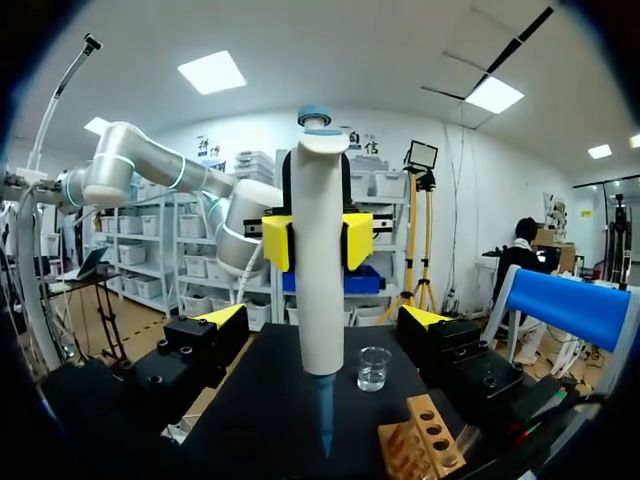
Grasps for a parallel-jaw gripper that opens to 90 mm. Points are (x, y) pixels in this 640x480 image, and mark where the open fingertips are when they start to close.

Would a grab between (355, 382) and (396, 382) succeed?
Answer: No

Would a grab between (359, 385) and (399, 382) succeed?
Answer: No

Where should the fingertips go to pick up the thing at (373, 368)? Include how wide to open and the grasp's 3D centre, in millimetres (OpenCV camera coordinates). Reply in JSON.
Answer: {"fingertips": [[353, 363], [393, 366]], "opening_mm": 85, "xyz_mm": [101, 270, 362]}

